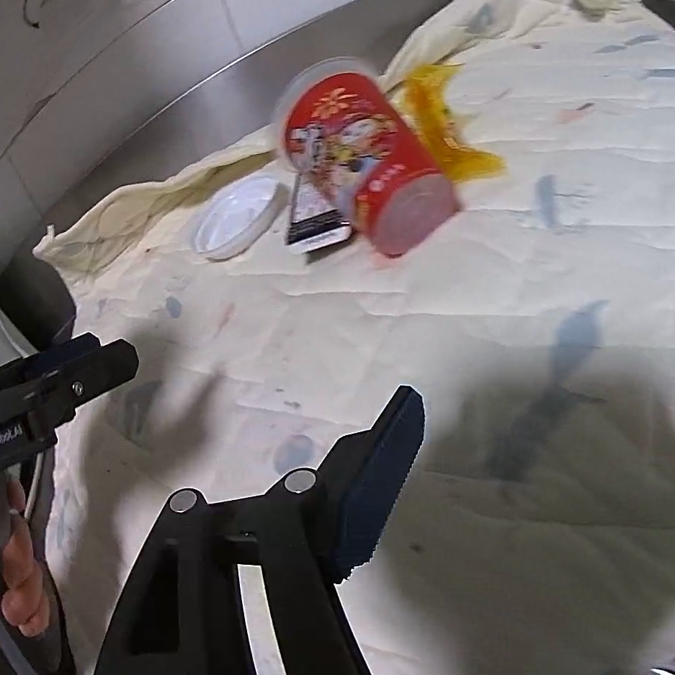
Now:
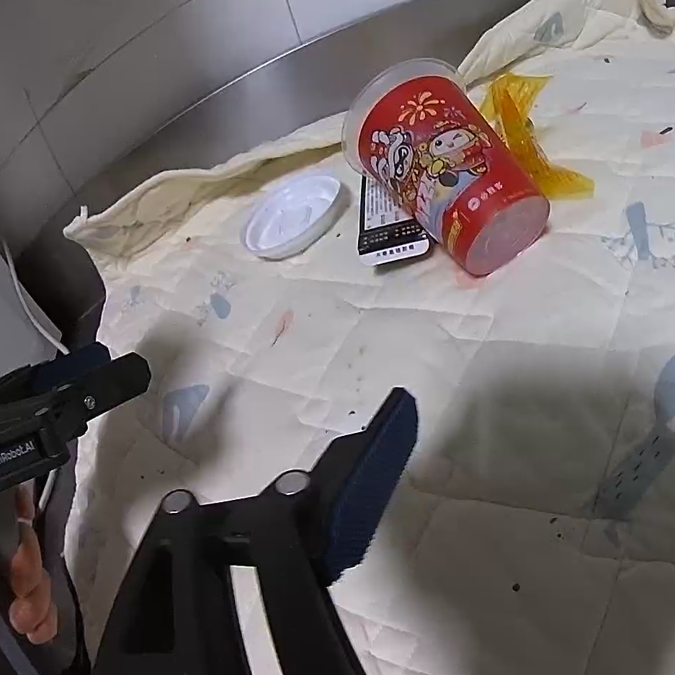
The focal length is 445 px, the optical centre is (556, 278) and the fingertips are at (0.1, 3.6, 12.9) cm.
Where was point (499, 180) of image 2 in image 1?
[401, 161]
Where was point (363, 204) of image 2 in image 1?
[295, 200]
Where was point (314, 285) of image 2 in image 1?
[253, 279]
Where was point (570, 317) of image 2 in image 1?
[472, 286]
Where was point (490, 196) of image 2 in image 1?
[392, 176]
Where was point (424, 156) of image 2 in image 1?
[335, 146]
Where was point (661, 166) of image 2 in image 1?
[576, 139]
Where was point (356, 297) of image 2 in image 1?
[288, 286]
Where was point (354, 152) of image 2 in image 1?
[281, 151]
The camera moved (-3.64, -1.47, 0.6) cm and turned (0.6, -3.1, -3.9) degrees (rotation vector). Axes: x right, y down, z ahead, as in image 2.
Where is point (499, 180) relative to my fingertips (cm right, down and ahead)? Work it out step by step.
Same point in image 1: (401, 161)
Lens distortion: too large to triangulate
Estimated depth ≈ 21.0 cm
Right of the camera = (x - centre x) × depth / focal length = (499 - 556) × 21.0 / 445 = -2.7 cm
Down from the camera = (y - centre y) × depth / focal length = (180 - 278) × 21.0 / 445 = -4.6 cm
Offset = (right, down, depth) - fingertips = (-2.7, -4.6, 21.0) - (0.1, 3.6, 12.9) = (-2.8, -8.2, 8.1) cm
Between the fingers? no
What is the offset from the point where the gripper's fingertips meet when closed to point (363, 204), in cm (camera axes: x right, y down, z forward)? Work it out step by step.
Same point in image 1: (295, 200)
Lens distortion: too large to triangulate
Estimated depth ≈ 27.7 cm
Right of the camera ≈ -13.0 cm
Down from the camera ≈ -4.9 cm
Offset = (right, down, depth) - fingertips = (-13.0, -4.9, 27.7) - (0.1, 3.6, 12.9) = (-13.1, -8.5, 14.8) cm
Between the fingers? no
